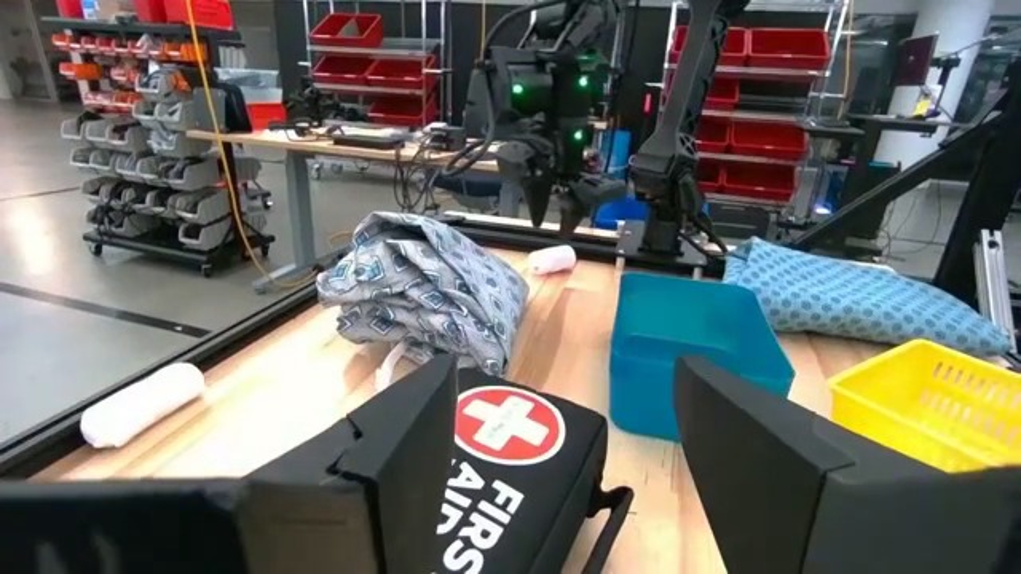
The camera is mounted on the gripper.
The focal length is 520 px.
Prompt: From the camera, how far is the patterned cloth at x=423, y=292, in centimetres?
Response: Around 43.5 cm.

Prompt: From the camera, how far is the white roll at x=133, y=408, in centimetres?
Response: Around 34.8 cm.

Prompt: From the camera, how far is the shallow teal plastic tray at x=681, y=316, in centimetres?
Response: Around 52.1 cm.

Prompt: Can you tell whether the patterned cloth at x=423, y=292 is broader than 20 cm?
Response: No.

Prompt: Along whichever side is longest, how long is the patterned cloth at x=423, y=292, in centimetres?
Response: Around 16.6 cm.

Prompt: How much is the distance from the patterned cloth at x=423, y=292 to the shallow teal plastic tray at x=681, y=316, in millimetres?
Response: Around 261 mm.

